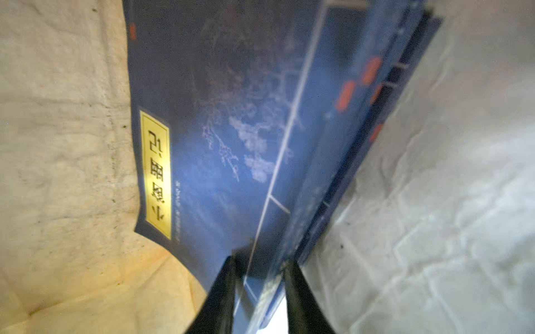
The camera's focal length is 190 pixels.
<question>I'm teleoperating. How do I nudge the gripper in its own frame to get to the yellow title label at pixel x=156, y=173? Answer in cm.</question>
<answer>left: 7.1 cm, then up: 2.7 cm, then forward: 4.5 cm</answer>
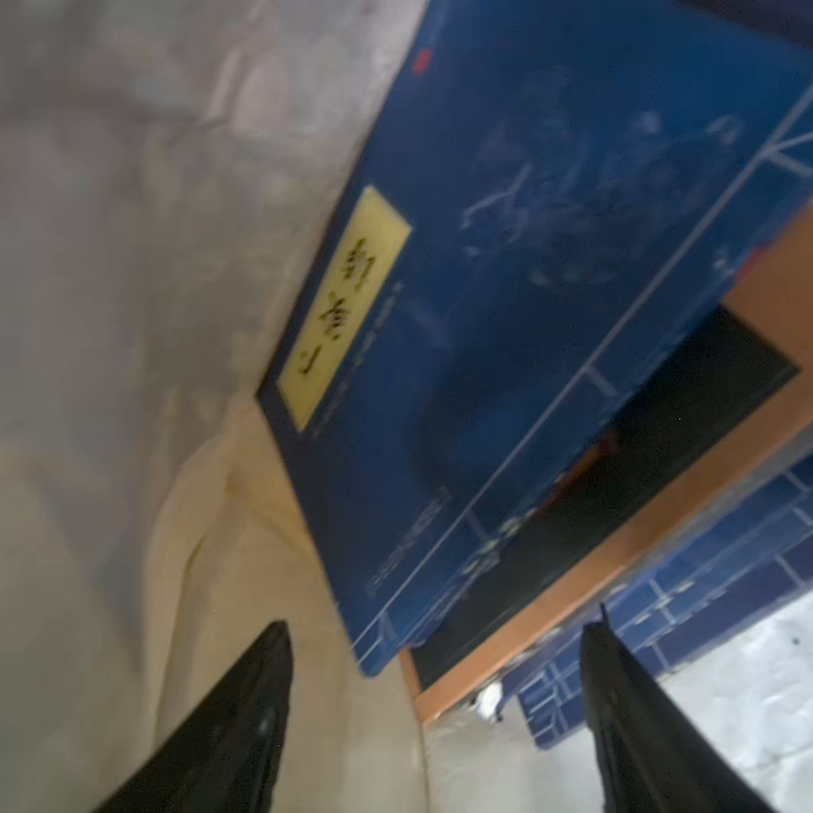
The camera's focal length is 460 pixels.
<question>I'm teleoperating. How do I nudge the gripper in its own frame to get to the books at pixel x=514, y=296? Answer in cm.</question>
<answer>right: 1.9 cm, then up: 5.7 cm, then forward: 5.5 cm</answer>
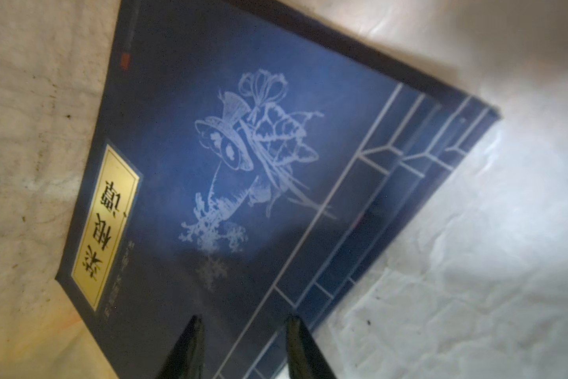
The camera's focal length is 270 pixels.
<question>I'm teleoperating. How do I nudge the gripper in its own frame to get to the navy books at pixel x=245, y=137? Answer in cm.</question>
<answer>left: 0.2 cm, then up: 5.6 cm, then forward: 4.1 cm</answer>
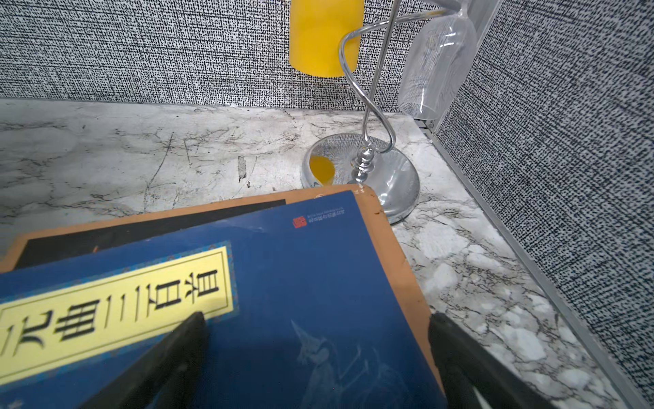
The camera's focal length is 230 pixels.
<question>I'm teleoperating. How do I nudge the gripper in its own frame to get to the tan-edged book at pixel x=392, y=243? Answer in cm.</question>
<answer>right: 3.9 cm, then up: 1.2 cm, then forward: 4.0 cm</answer>
